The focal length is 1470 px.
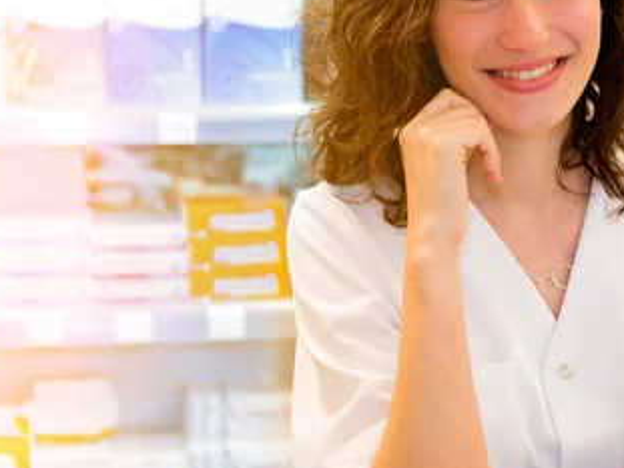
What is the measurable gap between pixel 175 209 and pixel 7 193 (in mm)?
397

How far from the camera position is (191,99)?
294 centimetres

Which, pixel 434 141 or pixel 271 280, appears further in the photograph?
pixel 271 280

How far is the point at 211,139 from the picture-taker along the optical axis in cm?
288

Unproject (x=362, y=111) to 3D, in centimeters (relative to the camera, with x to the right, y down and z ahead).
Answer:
(6, -15, 184)

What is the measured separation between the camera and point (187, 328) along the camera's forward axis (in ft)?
9.45

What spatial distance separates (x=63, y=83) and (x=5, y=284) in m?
0.42

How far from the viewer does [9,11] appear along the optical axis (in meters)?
2.93

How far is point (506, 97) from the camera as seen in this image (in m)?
1.69

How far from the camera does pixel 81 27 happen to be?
292cm

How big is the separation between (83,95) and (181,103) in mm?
195

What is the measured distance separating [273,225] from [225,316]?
226 mm

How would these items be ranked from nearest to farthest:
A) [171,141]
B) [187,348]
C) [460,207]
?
[460,207]
[171,141]
[187,348]

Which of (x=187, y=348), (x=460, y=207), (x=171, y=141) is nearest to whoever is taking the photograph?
(x=460, y=207)

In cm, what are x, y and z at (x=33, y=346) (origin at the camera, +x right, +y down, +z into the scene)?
(-57, 23, 302)

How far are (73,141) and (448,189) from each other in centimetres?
134

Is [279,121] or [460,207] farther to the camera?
[279,121]

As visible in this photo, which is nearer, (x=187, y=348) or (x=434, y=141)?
(x=434, y=141)

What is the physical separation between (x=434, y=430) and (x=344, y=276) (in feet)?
0.85

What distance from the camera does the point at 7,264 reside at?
2.96 metres

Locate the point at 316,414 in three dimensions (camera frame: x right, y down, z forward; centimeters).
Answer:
(0, 21, 171)

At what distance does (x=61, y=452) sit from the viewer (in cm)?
300

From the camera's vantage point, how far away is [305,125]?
114 inches
